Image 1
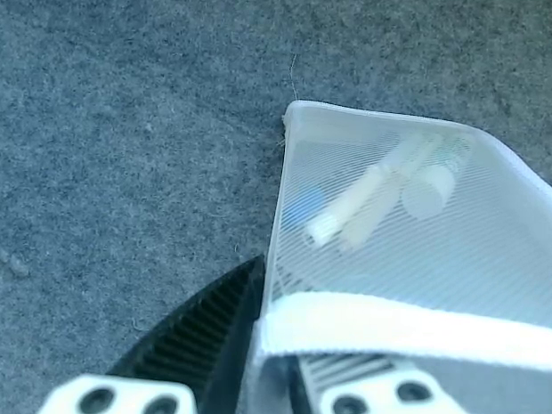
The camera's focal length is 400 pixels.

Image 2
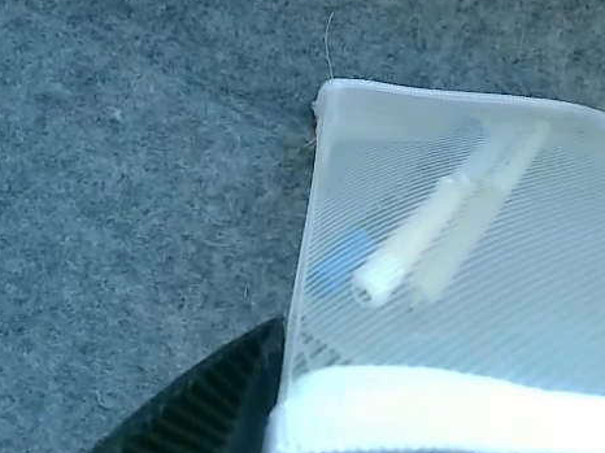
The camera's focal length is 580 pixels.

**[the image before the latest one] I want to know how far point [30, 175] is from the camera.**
Seen from the camera, point [30, 175] lies at a depth of 25.9 cm.

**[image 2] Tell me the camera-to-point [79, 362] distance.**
Along the camera's viewing axis, point [79, 362] is 26.4 cm out.

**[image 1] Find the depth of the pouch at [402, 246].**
Along the camera's viewing axis, the pouch at [402, 246] is 22.7 cm out.

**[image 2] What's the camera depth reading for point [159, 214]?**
Point [159, 214] appears at a camera distance of 26.7 cm.

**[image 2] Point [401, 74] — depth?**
From where the picture was taken, point [401, 74] is about 27.1 cm away.

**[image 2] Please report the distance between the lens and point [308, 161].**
Relative to the camera, point [308, 161] sits at a depth of 26.9 cm.

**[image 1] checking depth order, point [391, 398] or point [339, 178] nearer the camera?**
Comparing point [391, 398] and point [339, 178], the smaller distance from the camera belongs to point [391, 398].

